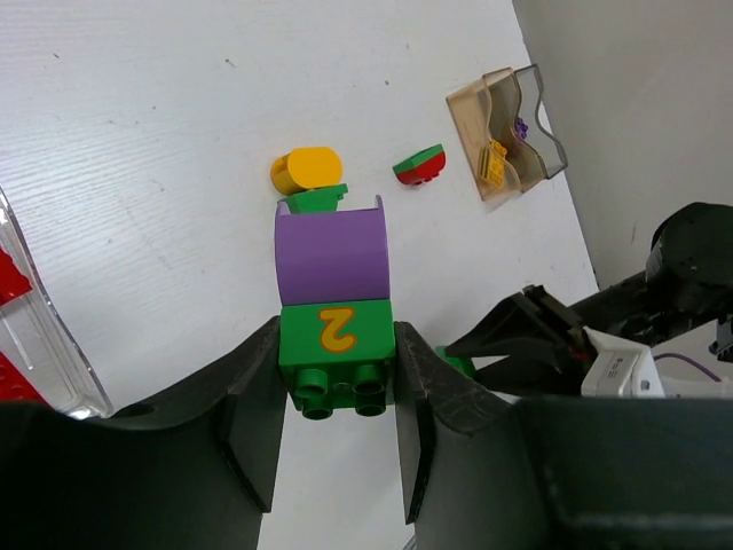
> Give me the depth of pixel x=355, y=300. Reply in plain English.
About 13.1 centimetres from the camera.
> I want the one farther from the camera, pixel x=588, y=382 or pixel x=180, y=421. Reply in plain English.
Pixel x=588, y=382 lies farther out.
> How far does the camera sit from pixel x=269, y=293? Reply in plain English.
41.7 centimetres, roughly.
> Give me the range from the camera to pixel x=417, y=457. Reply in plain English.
It's roughly 8.2 centimetres from the lens.
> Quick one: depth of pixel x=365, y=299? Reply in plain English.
Looks like 13.1 centimetres.
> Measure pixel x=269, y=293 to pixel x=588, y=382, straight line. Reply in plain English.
Straight line: 26.9 centimetres.
